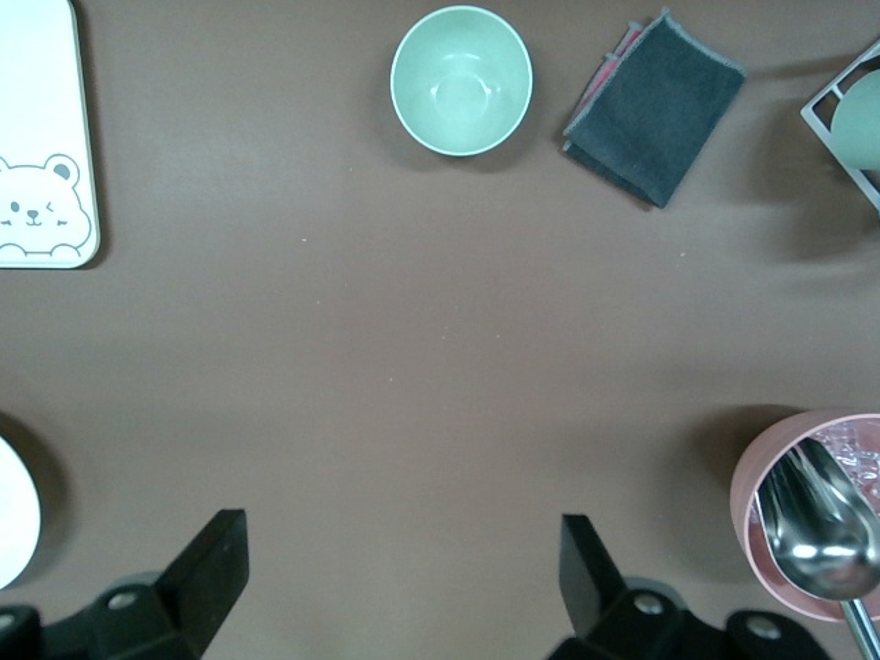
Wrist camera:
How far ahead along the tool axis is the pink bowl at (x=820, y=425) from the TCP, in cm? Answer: ~27.2 cm.
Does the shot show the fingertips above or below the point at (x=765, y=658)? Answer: Above.
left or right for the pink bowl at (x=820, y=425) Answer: Right.
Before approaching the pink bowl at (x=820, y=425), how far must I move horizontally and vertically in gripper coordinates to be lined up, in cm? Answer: Right by 33.0 cm / down by 5.1 cm.
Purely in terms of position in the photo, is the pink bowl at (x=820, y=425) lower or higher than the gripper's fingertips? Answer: Higher.
